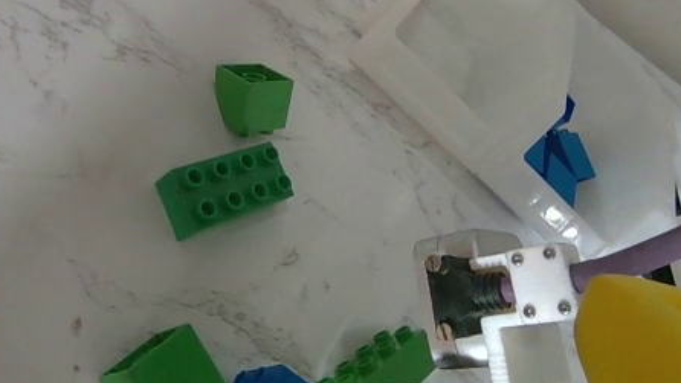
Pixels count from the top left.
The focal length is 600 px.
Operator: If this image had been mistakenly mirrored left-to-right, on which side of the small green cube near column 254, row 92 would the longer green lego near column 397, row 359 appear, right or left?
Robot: Left
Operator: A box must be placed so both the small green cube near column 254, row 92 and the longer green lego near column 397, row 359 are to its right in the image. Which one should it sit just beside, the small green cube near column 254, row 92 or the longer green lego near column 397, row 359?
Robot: The small green cube
